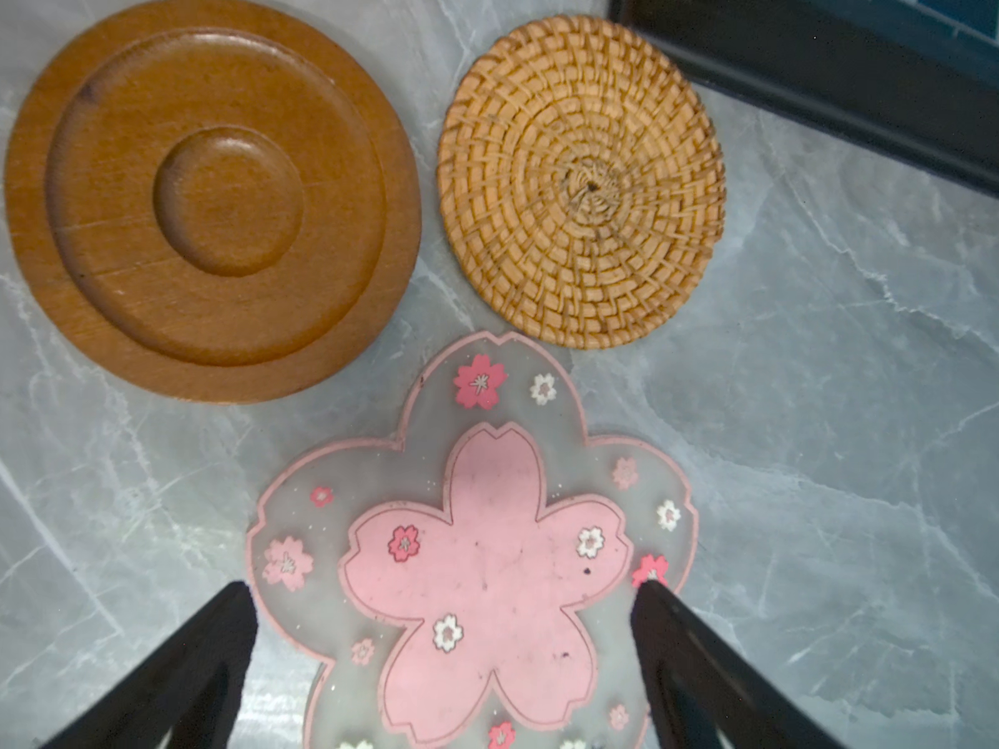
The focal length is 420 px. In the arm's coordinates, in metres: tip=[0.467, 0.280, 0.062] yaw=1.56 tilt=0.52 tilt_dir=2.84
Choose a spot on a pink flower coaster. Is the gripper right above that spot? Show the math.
Pink flower coaster: pixel (459, 573)
Going straight down, the gripper lands at: (416, 529)
Gap right in the picture: about 0.015 m
Gap up in the picture: about -0.015 m
Picture right, in the arm's axes = (cos(yaw), sin(yaw)) = (cos(1.56), sin(1.56)) = (0.011, 1.000)
Picture up, in the arm's axes = (-sin(yaw), cos(yaw)) = (-1.000, 0.011)
Move = gap right * picture right + gap up * picture up = 0.015 * (0.011, 1.000) + (-0.015) * (-1.000, 0.011) = (0.015, 0.015) m
Goal = tip + move = (0.467, 0.280) + (0.015, 0.015) = (0.482, 0.295) m
Length of the move = sqrt(0.015^2 + 0.015^2) = 0.021 m
Lined up (within 0.02 m)? 0.021 >= 0.02, so no
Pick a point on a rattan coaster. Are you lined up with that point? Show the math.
Rattan coaster: pixel (579, 165)
Going straight down, the gripper lands at: (416, 529)
Gap right in the picture: about 0.057 m
Gap up in the picture: about 0.117 m
Picture right, in the arm's axes = (cos(yaw), sin(yaw)) = (cos(1.56), sin(1.56)) = (0.011, 1.000)
Picture up, in the arm's axes = (-sin(yaw), cos(yaw)) = (-1.000, 0.011)
Move = gap right * picture right + gap up * picture up = 0.057 * (0.011, 1.000) + 0.117 * (-1.000, 0.011) = (-0.116, 0.058) m
Goal = tip + move = (0.467, 0.280) + (-0.116, 0.058) = (0.351, 0.338) m
Length of the move = sqrt((-0.116)^2 + 0.058^2) = 0.130 m
Lined up (within 0.02 m)? 0.130 >= 0.02, so no
